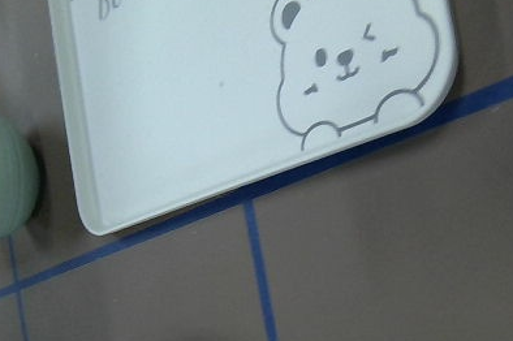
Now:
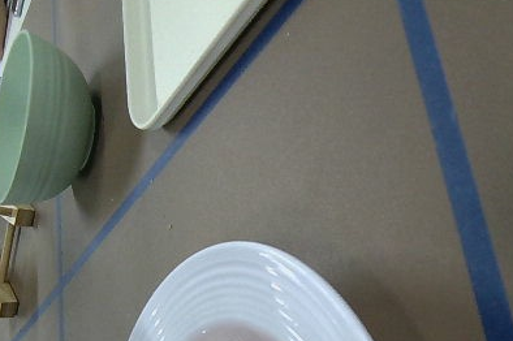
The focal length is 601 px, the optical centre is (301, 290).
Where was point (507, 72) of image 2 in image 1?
[299, 333]
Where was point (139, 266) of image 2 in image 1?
[93, 311]
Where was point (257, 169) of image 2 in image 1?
[177, 299]
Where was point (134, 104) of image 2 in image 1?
[84, 207]
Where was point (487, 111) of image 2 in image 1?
out of view
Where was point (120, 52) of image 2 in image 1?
[60, 133]
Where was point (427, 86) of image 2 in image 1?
[267, 315]
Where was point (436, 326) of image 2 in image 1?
out of view
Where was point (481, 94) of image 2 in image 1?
[288, 335]
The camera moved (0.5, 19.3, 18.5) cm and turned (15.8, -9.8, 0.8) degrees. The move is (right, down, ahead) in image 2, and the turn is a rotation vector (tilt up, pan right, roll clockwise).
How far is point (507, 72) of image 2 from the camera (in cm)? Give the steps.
Same point in image 1: (299, 333)
Lens distortion: small
Without the rotation = (299, 333) rotated by (-15.8, 9.8, -0.8) degrees = (408, 509)
Disparity in y = 509 - 72 = 437 px
Pixels from centre = 509 - 290 = 219 px
Depth = (focal length * move down - pixels from centre * move ahead) / disparity = (601 * 19.3 - 219 * 18.5) / 437 = (11599.3 - 4051.5) / 437 = 7547.8 / 437 = 17.3 cm
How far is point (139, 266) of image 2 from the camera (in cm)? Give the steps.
Same point in image 1: (93, 311)
Lens distortion: small
Without the rotation = (93, 311) rotated by (-15.8, 9.8, -0.8) degrees = (198, 481)
Disparity in y = 481 - 266 = 215 px
Pixels from centre = 481 - 290 = 191 px
Depth = (focal length * move down - pixels from centre * move ahead) / disparity = (601 * 19.3 - 191 * 18.5) / 215 = (11599.3 - 3533.5) / 215 = 8065.8 / 215 = 37.5 cm
